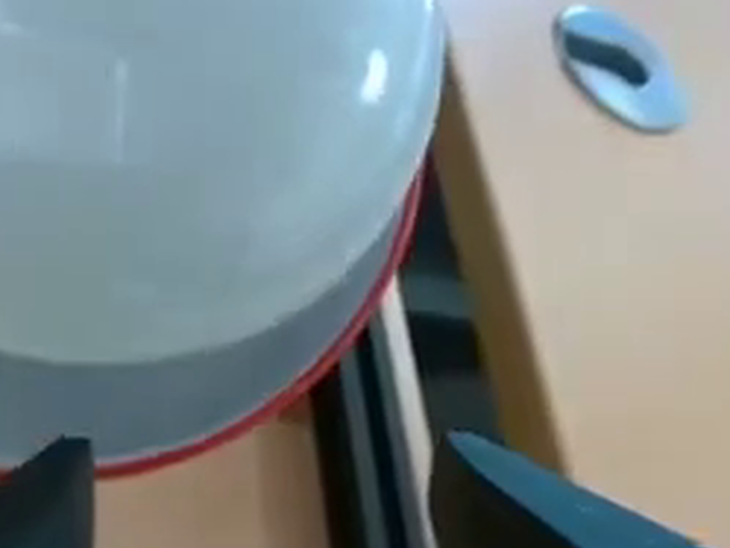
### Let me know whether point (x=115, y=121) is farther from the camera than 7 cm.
yes

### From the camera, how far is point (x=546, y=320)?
approx. 36.1 cm

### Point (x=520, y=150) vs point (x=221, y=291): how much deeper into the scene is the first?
approx. 29.4 cm

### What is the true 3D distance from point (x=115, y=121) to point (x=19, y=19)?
approx. 1.6 cm

